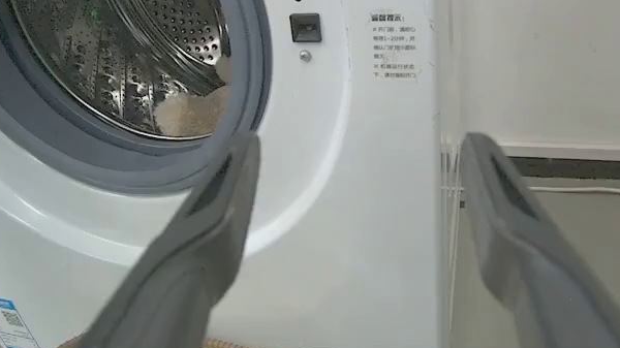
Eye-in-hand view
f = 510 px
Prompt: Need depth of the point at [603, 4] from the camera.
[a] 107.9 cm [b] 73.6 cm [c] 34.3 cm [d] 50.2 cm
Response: b

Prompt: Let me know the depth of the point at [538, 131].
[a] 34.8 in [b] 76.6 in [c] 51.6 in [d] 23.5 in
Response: a

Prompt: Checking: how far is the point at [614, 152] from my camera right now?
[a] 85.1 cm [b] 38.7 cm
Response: a

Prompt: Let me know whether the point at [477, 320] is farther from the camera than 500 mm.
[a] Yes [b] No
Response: a

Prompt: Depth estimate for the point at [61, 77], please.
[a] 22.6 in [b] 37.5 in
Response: a

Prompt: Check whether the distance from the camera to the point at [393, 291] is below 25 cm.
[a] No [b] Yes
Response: a

